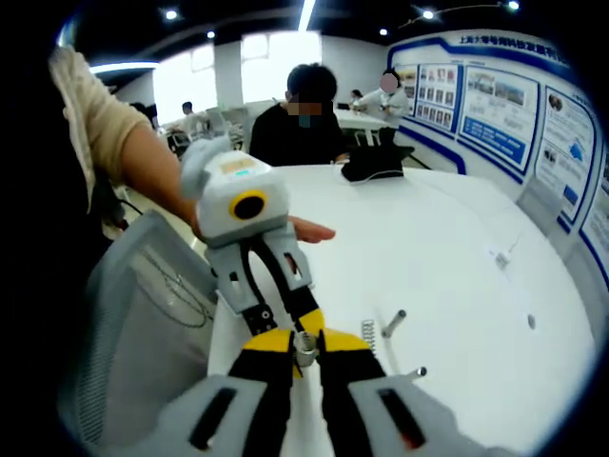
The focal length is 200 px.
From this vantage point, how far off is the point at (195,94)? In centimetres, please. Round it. ~301 centimetres
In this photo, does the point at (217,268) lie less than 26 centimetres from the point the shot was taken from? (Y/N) Y
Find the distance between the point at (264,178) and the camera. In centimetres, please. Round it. ~13 centimetres
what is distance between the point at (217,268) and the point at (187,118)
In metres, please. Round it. ~3.46 metres
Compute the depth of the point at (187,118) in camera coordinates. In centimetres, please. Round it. ~238 centimetres
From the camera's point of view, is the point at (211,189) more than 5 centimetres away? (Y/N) Y
